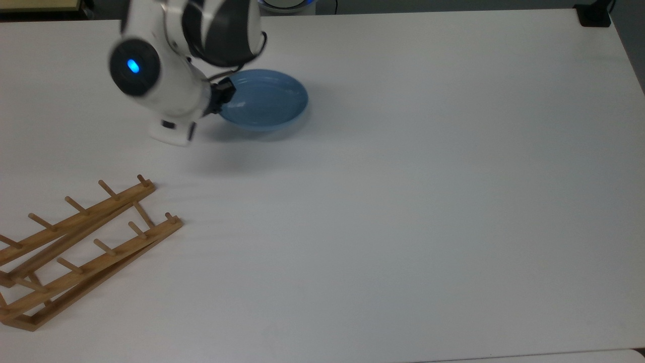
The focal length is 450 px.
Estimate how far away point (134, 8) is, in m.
0.587
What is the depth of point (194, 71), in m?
0.667
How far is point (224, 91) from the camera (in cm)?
82.6
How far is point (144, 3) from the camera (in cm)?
57.9
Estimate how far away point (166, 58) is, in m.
0.560
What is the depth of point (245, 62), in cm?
63.1
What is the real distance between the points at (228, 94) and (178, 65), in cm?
23.8
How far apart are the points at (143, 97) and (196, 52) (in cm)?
9.8
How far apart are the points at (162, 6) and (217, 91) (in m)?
0.226
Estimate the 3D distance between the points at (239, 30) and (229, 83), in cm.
24.4
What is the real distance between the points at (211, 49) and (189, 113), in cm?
13.2
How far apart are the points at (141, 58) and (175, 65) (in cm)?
4.3
